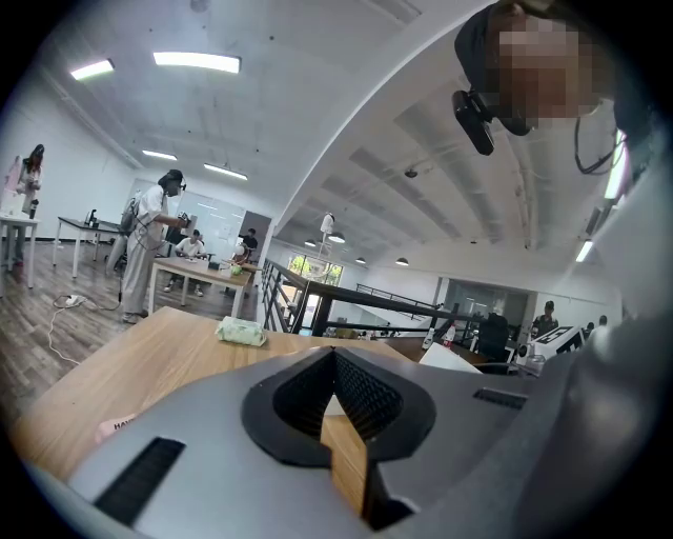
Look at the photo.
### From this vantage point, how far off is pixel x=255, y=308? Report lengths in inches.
Approx. 109.6 in.

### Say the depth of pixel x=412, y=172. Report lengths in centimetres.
Approx. 197.3 cm.

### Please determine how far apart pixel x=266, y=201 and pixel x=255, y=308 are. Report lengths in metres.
Approx. 3.487 m.

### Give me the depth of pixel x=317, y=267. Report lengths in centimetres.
Approx. 554.1 cm.

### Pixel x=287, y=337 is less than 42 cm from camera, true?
Nope.

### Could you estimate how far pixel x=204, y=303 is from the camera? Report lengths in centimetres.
Approx. 223.3 cm.

